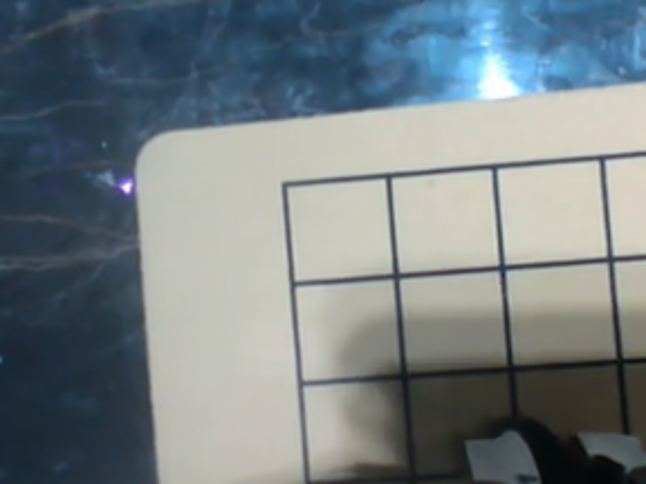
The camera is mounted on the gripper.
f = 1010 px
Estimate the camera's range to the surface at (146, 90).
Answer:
roughly 0.23 m
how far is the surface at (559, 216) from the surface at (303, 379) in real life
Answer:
roughly 0.07 m
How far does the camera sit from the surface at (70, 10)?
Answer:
roughly 0.24 m
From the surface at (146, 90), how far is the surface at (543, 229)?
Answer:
roughly 0.10 m
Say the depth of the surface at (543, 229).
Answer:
roughly 0.22 m
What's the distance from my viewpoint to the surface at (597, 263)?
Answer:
roughly 0.22 m
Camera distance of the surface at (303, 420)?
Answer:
roughly 0.23 m
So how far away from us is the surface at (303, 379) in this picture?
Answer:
roughly 0.23 m
